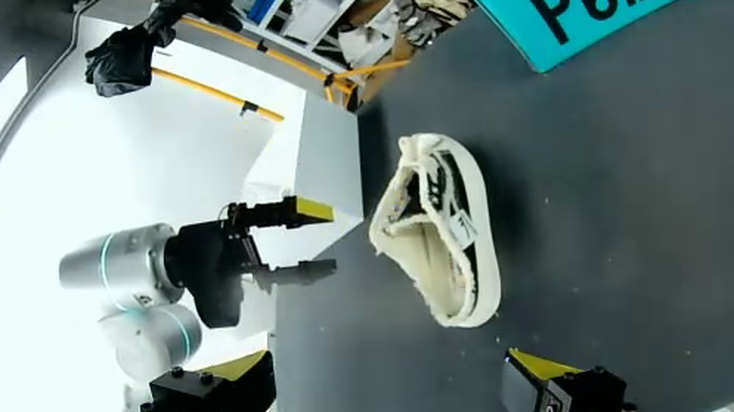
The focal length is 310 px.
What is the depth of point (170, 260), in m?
0.275
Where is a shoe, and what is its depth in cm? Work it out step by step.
Position in the image: (455, 222)
Edge pixels: (372, 242), (490, 223)
Apparent span = sqrt((490 - 372)^2 + (242 - 223)^2) = 120 px
True span: about 13.2 cm
Depth = focal length * true span / apparent span = 310 * 13.2 / 120 = 34.1 cm
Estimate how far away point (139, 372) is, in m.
0.266
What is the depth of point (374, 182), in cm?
55.7
